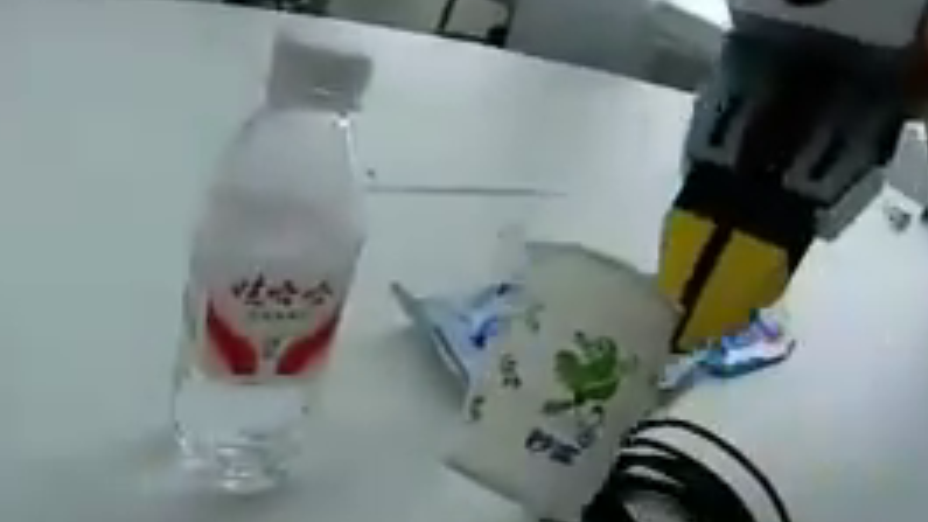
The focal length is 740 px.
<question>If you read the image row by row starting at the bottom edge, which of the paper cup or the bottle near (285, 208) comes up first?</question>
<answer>the paper cup</answer>
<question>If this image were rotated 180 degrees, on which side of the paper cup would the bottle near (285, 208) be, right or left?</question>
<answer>right</answer>
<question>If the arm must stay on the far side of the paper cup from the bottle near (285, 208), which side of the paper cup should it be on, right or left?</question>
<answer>right</answer>
